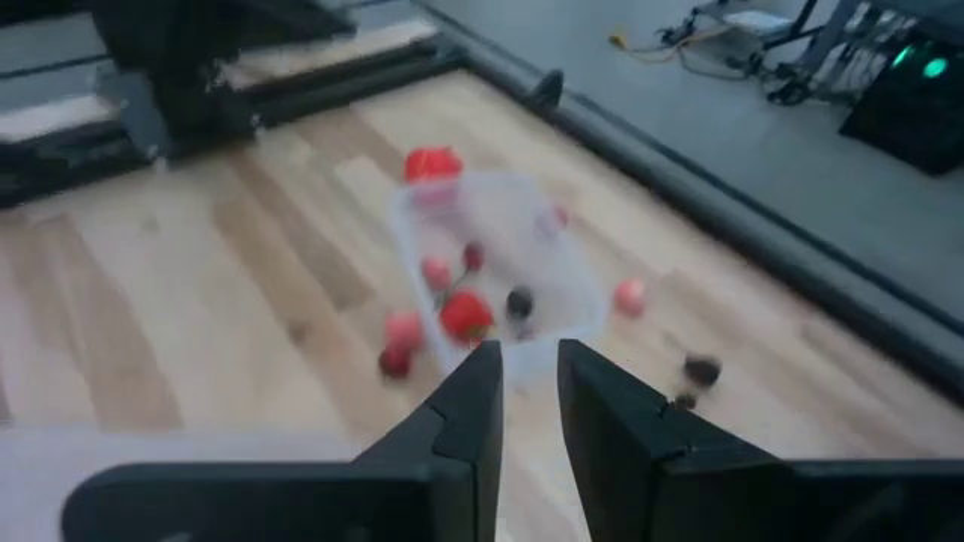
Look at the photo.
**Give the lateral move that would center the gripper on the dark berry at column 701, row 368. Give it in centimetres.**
right: 16.3

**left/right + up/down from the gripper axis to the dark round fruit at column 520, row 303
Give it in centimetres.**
right: 2.0, down: 11.5

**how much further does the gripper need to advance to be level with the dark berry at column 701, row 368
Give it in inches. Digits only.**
9.6

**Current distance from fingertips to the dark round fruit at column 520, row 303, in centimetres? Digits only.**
31.0

